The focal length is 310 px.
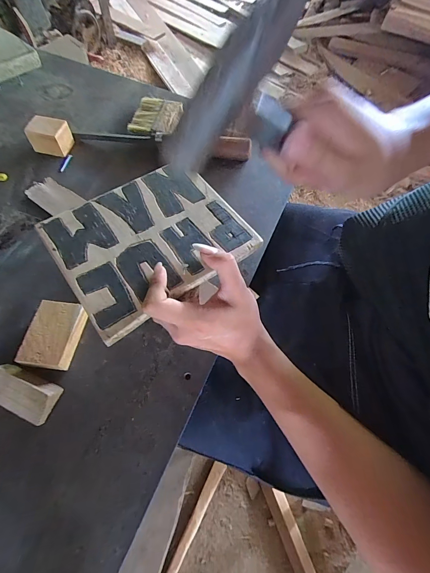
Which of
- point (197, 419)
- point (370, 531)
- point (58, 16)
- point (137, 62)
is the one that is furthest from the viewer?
point (137, 62)

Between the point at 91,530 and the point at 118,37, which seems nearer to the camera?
the point at 91,530

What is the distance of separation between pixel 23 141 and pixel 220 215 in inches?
15.14

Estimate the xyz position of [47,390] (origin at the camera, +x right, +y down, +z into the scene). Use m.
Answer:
(-0.166, 0.103, 0.303)

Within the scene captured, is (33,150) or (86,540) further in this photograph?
(33,150)

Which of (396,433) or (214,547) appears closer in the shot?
(396,433)

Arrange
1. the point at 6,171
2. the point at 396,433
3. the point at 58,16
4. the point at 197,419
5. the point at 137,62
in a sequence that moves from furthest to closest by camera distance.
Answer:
the point at 137,62 → the point at 58,16 → the point at 6,171 → the point at 197,419 → the point at 396,433

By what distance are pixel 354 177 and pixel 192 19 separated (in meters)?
2.682

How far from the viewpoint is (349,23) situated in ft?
6.632

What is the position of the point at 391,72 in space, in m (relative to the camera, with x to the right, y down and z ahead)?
(1.087, -1.316, 1.889)

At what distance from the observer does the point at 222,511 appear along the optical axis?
0.879 m

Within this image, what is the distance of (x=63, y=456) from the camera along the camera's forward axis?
0.296m

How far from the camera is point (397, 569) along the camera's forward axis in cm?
19.6

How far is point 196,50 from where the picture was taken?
2061 mm

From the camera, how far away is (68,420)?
307 millimetres

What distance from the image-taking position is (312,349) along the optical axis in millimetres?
329

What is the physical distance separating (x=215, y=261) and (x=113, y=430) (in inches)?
7.81

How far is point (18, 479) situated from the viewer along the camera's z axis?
0.284m

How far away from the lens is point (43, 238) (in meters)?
0.303

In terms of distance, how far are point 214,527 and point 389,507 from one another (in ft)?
2.747

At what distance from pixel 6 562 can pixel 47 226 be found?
0.298 metres

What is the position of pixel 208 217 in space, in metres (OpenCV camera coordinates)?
(-0.006, -0.072, 0.322)

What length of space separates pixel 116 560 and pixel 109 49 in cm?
244.8
